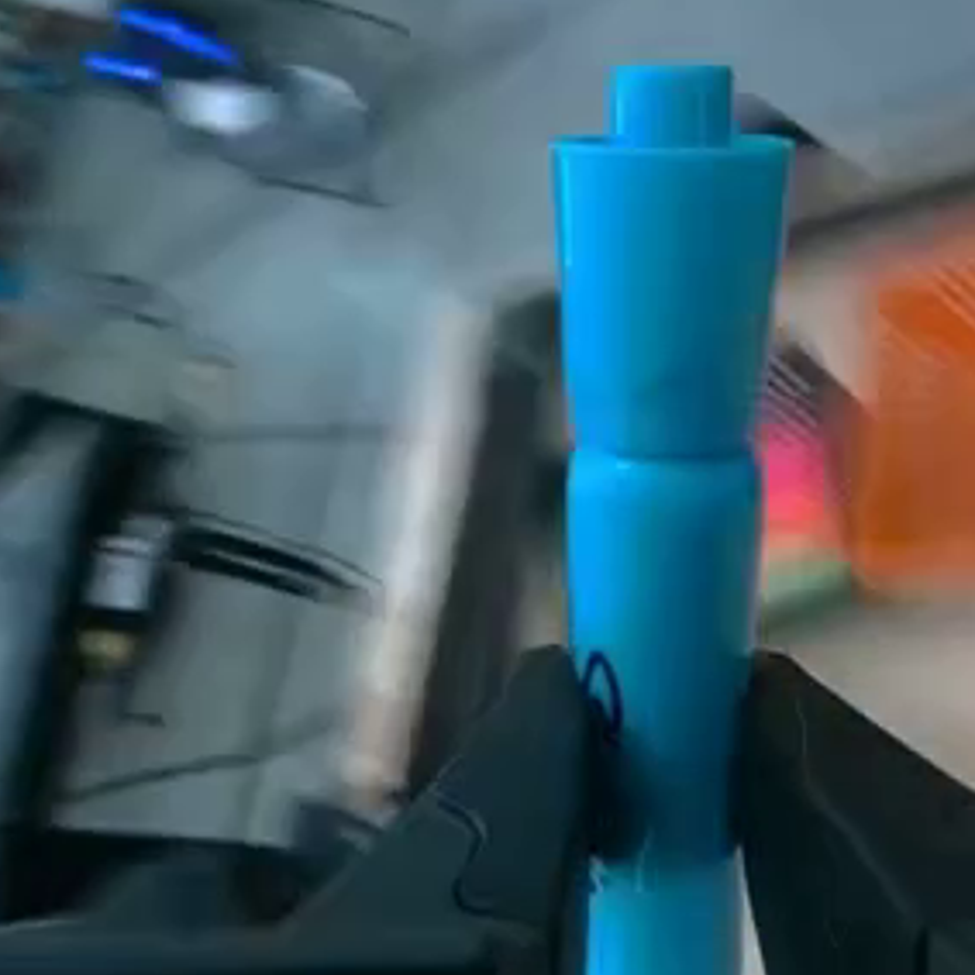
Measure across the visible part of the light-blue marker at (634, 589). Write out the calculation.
True span: about 1.5 cm
Opposite edges: (566, 589), (752, 589)
Span in the image = 752 - 566 = 186 px
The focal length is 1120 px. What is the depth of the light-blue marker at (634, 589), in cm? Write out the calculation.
Depth = focal length * true span / span in the image = 1120 * 1.5 / 186 = 9.0 cm
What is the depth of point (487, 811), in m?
0.073
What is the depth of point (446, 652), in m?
0.636
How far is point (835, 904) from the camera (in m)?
0.072
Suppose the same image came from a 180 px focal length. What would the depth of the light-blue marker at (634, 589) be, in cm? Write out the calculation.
Depth = focal length * true span / span in the image = 180 * 1.5 / 186 = 1.5 cm
